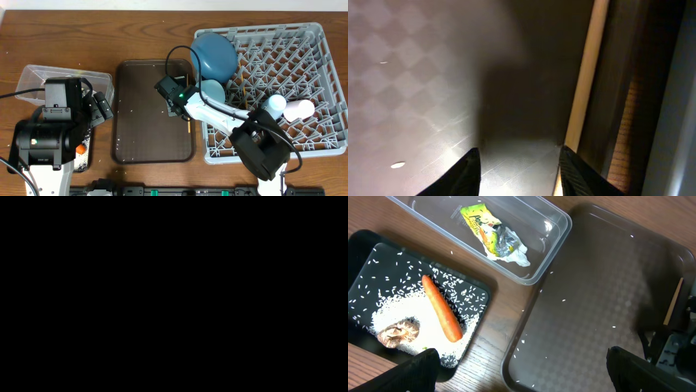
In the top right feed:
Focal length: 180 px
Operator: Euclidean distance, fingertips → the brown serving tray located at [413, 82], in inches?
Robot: 2.9 inches
